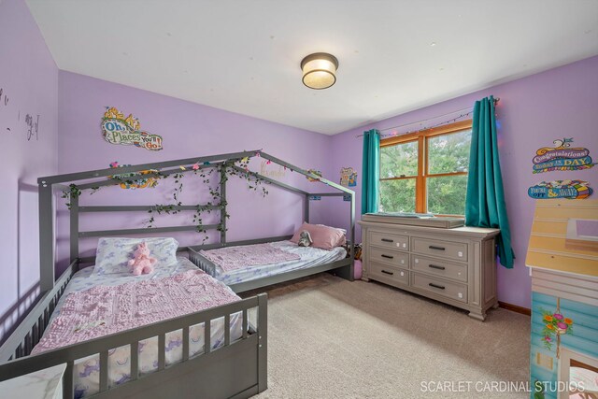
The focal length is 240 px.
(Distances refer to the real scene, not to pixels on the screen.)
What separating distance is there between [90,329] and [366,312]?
2.20m

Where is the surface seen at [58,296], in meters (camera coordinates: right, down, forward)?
(-1.80, 0.73, 1.80)

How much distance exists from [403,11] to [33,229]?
2.91 metres

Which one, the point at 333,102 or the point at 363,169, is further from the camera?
the point at 363,169

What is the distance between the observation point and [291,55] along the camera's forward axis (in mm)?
2037

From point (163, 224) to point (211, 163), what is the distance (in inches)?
36.6

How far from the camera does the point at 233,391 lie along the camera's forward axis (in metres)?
1.38

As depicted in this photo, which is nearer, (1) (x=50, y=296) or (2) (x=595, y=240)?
(2) (x=595, y=240)

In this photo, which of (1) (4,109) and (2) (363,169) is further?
(2) (363,169)

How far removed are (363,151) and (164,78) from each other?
2859mm

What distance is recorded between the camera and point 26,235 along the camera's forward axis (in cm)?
159

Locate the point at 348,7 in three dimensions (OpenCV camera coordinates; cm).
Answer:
(32, -122, 153)

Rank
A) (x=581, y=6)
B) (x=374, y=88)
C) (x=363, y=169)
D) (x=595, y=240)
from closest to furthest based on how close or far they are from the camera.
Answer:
(x=595, y=240)
(x=581, y=6)
(x=374, y=88)
(x=363, y=169)

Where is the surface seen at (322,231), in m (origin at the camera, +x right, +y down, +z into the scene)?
(0.35, 0.46, 3.49)

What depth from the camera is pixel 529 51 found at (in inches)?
78.8

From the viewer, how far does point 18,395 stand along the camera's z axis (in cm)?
64

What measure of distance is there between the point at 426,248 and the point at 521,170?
121 centimetres

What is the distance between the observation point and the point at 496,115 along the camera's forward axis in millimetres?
2619

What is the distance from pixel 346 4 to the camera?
151cm

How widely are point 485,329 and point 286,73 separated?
2987 mm

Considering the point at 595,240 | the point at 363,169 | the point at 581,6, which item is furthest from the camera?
the point at 363,169

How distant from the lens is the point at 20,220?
151 centimetres

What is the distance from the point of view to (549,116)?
7.53 feet
